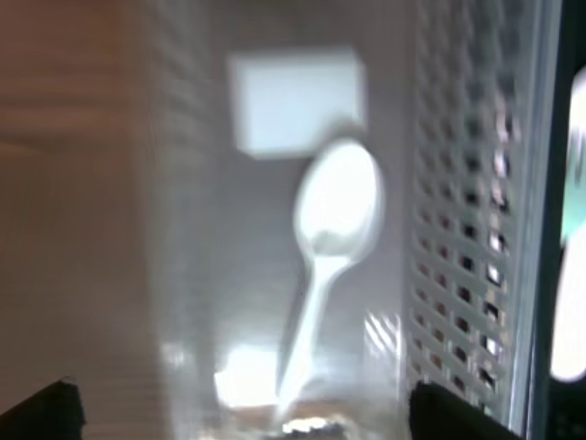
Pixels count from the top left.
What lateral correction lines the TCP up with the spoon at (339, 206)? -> 5 centimeters right.
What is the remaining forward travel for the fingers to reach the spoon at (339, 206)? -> 15 centimeters.
